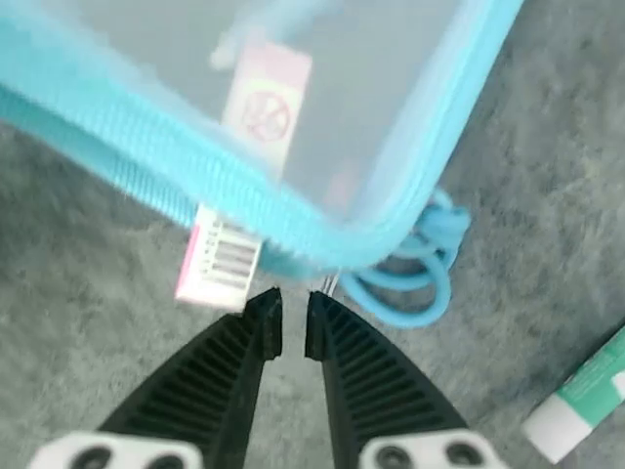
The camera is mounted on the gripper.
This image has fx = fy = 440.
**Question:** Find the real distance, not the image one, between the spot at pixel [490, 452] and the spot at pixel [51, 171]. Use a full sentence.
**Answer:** Between the spot at pixel [490, 452] and the spot at pixel [51, 171], the distance is 169 mm.

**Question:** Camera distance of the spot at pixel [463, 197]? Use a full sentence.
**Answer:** Measured from the camera, the spot at pixel [463, 197] is 180 mm away.

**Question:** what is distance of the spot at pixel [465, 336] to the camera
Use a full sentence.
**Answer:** The distance between the lens and the spot at pixel [465, 336] is 192 mm.

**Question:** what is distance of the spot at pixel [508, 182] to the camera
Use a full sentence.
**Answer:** In this image, the depth of the spot at pixel [508, 182] is roughly 180 mm.

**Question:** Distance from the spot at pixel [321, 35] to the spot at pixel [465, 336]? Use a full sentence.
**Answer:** Measured point to point, the spot at pixel [465, 336] and the spot at pixel [321, 35] are 137 mm apart.

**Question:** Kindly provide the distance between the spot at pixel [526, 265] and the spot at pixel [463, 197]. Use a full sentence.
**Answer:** Measured point to point, the spot at pixel [526, 265] and the spot at pixel [463, 197] are 41 mm apart.

